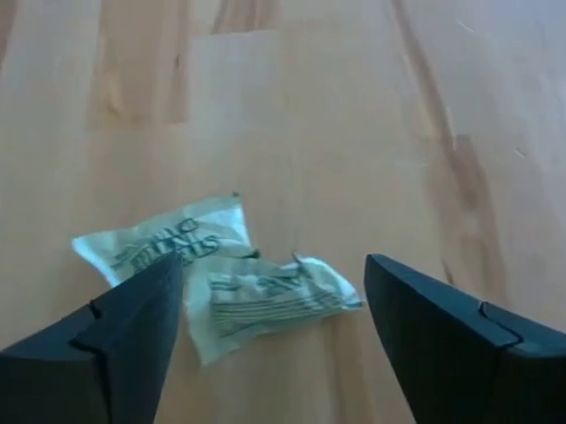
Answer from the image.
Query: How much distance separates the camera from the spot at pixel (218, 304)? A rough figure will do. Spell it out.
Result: Twelve centimetres
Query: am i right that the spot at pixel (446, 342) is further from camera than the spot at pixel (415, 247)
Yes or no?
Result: No
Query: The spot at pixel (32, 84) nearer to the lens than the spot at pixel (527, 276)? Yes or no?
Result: No
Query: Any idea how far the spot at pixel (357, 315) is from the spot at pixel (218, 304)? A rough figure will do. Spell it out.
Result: Five centimetres
